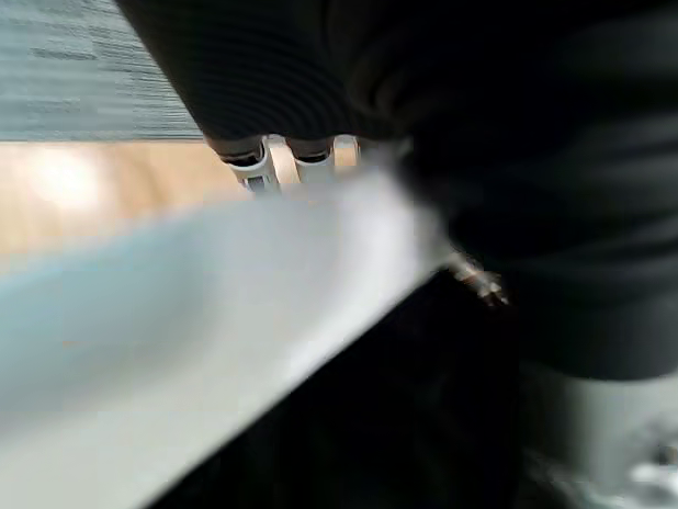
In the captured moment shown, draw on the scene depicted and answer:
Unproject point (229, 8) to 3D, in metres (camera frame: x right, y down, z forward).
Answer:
(-0.019, -0.044, 0.064)

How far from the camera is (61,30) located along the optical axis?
2.006 ft

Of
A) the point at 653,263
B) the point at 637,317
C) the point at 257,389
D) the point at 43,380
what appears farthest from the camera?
the point at 257,389

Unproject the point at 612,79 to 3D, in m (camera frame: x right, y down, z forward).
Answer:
(0.049, -0.031, 0.061)

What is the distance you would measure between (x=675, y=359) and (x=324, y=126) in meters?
0.100

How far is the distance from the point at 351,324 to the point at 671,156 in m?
0.120

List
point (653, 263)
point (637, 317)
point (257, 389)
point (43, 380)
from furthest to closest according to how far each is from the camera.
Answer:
point (257, 389), point (43, 380), point (653, 263), point (637, 317)

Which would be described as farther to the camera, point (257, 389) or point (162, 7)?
point (257, 389)

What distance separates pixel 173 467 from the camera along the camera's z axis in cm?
12.0

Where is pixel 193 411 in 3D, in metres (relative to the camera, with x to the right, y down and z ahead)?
(-0.055, 0.059, 0.128)

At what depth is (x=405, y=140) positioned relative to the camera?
6.7 centimetres

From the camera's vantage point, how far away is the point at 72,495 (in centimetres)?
10.9

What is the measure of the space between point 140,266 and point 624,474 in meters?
0.192

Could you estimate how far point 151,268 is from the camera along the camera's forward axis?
5.05 inches

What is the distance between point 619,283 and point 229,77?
0.364 ft

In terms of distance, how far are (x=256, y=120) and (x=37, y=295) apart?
0.098 m

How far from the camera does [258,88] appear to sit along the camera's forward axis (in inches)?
2.86

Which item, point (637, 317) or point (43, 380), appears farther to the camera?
point (43, 380)

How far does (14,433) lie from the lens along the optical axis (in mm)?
105

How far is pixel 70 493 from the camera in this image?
0.356 feet

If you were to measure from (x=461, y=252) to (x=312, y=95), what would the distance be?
0.077m

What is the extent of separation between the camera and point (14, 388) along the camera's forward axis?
0.351 feet

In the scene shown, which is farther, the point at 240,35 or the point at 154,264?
the point at 154,264
